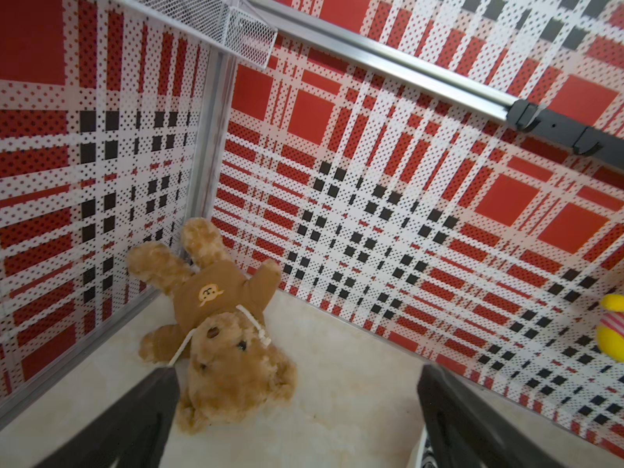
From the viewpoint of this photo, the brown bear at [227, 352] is 30.6 centimeters away.
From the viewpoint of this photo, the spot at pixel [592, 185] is 44.0 centimeters away.
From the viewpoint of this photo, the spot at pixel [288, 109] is 46.7 centimeters away.
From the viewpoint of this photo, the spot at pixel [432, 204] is 49.7 centimeters away.
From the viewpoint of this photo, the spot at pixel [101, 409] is 28.9 centimeters away.
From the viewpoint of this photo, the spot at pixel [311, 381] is 43.4 centimeters away.
